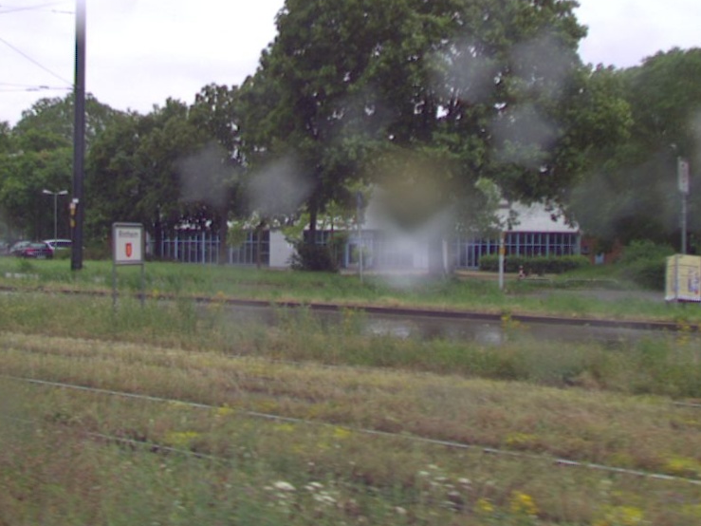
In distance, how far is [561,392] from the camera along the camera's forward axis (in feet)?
31.1

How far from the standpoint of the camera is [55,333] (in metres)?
14.8

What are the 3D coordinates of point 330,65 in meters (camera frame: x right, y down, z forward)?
(-0.71, -6.44, 31.70)

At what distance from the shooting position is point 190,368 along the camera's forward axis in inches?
430

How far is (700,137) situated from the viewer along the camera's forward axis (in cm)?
5270

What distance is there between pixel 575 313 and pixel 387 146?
1297cm

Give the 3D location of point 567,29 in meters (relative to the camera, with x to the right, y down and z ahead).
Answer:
(7.07, -7.46, 31.96)

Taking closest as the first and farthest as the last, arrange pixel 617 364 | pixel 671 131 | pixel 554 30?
pixel 617 364
pixel 554 30
pixel 671 131

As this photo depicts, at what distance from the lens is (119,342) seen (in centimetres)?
1382

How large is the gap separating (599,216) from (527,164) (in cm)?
2819

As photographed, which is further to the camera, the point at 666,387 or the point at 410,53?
the point at 410,53

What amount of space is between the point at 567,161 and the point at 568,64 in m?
6.10

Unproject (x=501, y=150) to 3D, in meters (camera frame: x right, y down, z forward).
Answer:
(5.25, -3.88, 34.18)

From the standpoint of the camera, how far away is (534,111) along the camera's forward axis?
99.3 ft

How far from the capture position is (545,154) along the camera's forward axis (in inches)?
1162

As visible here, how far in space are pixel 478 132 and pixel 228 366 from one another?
842 inches

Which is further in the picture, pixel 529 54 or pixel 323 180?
pixel 323 180

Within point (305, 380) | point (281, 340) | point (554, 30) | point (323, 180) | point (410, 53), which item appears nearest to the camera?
point (305, 380)

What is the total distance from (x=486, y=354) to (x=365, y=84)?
20.2 meters

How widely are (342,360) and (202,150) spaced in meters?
35.3

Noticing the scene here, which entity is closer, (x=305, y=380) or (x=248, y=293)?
(x=305, y=380)

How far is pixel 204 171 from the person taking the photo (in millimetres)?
47166

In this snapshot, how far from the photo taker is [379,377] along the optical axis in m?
10.4
